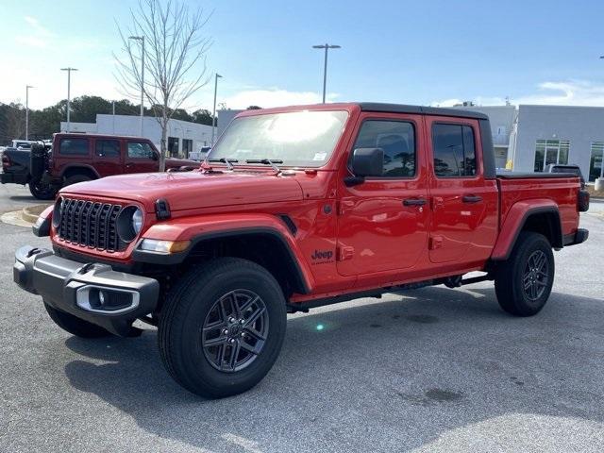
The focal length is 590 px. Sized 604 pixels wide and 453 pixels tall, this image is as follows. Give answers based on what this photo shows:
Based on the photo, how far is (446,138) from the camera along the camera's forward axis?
530 centimetres

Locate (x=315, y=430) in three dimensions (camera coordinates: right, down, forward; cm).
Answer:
(8, 116, 339)

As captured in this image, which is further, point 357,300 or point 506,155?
point 506,155

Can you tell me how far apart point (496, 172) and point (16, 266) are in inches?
178

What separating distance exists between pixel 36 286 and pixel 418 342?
10.2ft

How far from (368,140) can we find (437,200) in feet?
2.77

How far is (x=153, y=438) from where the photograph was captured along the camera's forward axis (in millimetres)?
3252

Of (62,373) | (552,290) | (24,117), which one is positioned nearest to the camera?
(62,373)

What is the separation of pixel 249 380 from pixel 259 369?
98 millimetres

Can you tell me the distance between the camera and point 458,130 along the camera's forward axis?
5.44 metres

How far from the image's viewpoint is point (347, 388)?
4.03m

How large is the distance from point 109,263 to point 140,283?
44 cm

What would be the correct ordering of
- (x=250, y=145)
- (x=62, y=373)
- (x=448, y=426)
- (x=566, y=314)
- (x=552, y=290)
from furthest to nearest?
1. (x=552, y=290)
2. (x=566, y=314)
3. (x=250, y=145)
4. (x=62, y=373)
5. (x=448, y=426)

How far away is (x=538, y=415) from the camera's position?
3.68 metres

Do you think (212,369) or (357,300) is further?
(357,300)

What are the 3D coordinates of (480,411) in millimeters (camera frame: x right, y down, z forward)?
(1122, 1157, 3729)

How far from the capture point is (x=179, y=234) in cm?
344

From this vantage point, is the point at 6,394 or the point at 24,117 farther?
the point at 24,117

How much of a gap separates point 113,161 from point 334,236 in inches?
513

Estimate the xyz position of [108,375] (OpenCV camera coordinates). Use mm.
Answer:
(-1356, 1039, 4156)

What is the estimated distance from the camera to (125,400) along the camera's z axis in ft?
12.3

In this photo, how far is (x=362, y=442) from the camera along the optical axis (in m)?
3.26

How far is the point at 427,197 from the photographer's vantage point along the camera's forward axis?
16.2 ft
